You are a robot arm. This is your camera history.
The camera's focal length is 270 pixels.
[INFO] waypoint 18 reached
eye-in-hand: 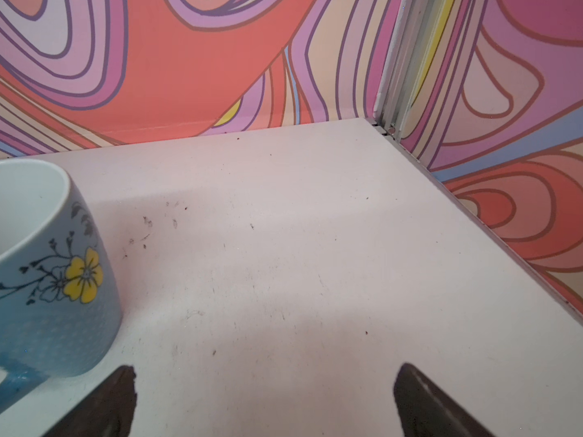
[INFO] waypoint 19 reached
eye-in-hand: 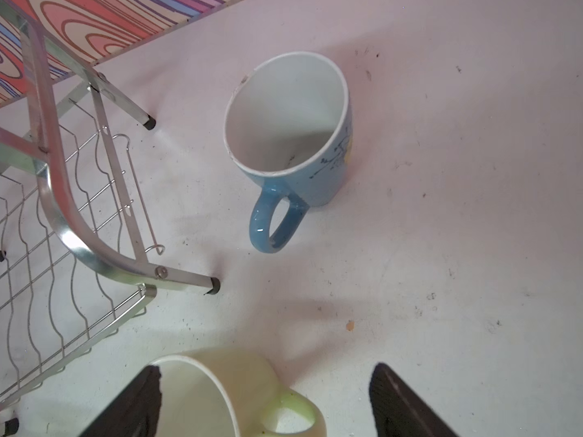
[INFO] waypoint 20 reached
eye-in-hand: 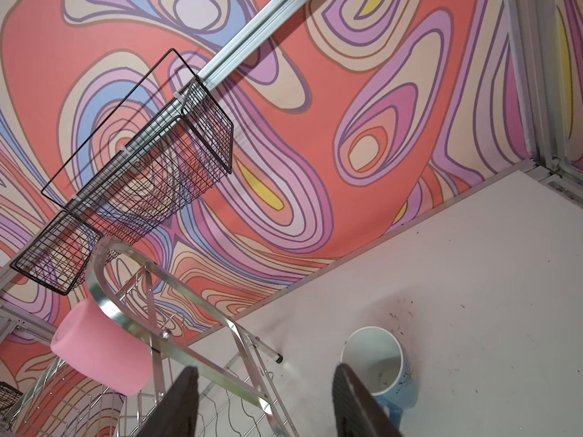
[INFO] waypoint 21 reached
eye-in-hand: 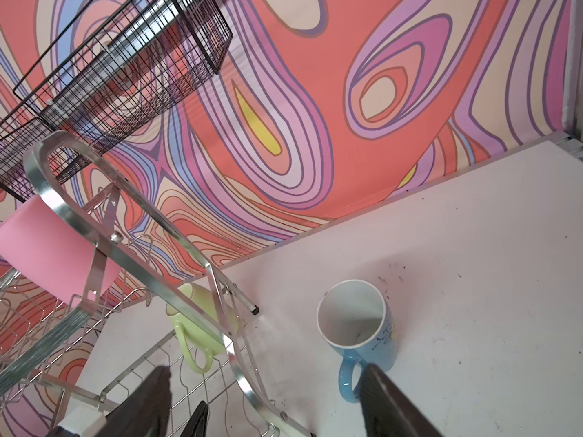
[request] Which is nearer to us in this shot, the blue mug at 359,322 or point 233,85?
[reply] the blue mug at 359,322
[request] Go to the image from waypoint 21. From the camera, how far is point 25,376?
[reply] 0.15 m
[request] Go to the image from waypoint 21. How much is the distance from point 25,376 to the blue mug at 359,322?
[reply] 0.35 m
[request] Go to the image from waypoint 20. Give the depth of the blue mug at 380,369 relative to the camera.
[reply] 0.43 m
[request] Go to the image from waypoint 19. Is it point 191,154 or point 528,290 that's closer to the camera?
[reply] point 528,290
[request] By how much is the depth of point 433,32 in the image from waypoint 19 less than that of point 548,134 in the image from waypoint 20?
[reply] 0.25 m
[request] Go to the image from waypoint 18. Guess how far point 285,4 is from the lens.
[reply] 0.35 m
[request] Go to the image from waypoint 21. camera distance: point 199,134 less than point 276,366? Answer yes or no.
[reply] no
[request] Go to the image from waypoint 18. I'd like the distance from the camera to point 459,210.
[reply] 0.29 m
